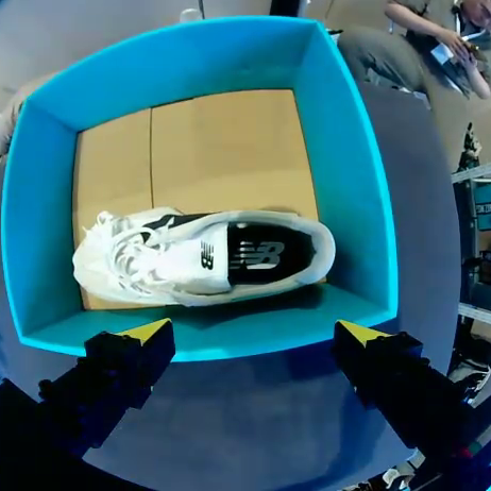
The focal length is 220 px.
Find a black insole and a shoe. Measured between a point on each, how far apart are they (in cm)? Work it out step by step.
Black insole: at (266, 252), depth ≈ 22.8 cm
Shoe: at (162, 256), depth ≈ 17.8 cm
Difference in the image plane ≈ 9.0 cm
Depth difference = 22.8 − 17.8 = 5.0 cm
Distance = √(difference in the image plane² + depth difference²) = √(9.0² + 5.0²) = 10.3 cm
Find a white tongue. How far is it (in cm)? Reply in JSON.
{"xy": [195, 265], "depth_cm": 17.1}
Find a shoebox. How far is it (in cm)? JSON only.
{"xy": [195, 65], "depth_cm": 20.1}
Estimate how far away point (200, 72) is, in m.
0.216
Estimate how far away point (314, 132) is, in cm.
24.2
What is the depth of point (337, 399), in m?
0.282
